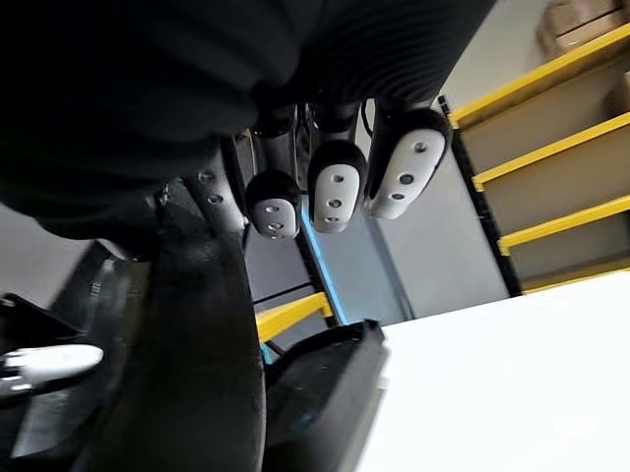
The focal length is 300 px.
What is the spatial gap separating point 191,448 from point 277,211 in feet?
0.238

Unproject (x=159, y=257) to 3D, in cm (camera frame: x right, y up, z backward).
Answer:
(-4.5, -0.3, -9.2)

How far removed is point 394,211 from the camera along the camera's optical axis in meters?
0.110

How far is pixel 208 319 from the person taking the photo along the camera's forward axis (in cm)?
8.9

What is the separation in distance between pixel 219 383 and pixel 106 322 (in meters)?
0.065

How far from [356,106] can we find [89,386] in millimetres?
123

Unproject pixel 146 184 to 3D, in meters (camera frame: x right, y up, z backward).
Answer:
(-0.033, 0.013, -0.063)

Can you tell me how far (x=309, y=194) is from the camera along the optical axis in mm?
106

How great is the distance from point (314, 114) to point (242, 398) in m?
0.087

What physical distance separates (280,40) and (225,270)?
2.77 inches

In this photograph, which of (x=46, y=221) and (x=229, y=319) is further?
(x=229, y=319)

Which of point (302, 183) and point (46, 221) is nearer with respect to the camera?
point (46, 221)

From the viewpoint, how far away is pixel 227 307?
9.2 cm

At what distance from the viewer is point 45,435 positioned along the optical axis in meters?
0.083

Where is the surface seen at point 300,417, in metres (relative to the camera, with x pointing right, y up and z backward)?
(-0.002, -0.110, -0.190)

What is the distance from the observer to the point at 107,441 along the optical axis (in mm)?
69

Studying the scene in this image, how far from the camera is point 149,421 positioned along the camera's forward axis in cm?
7.1

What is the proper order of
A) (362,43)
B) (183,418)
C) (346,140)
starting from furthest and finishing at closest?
(346,140) → (183,418) → (362,43)

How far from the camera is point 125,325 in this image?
0.082 metres

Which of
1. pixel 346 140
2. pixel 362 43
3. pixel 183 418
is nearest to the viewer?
pixel 362 43

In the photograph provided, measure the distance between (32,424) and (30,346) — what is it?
0.051m

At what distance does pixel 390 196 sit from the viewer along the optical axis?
0.102 m
